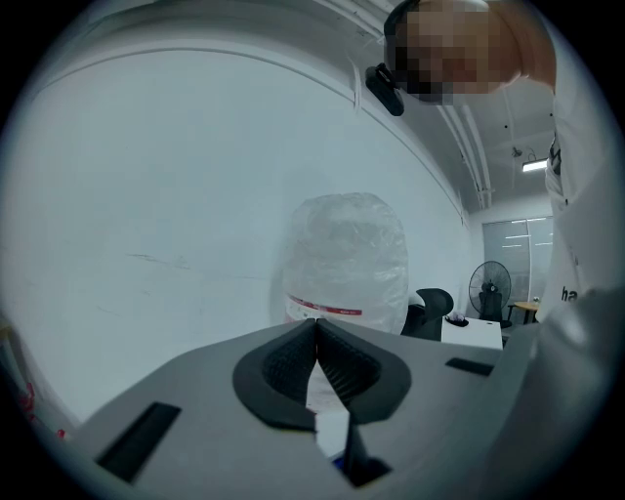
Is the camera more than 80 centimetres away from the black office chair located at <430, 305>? No
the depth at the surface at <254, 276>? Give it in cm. It's about 34.3 centimetres away.
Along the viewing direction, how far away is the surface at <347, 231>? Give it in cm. 20.3 centimetres.
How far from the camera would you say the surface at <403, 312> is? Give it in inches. Approximately 8.8 inches.
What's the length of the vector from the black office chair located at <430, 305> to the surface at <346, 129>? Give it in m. ~0.872 metres
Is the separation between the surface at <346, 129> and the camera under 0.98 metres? Yes
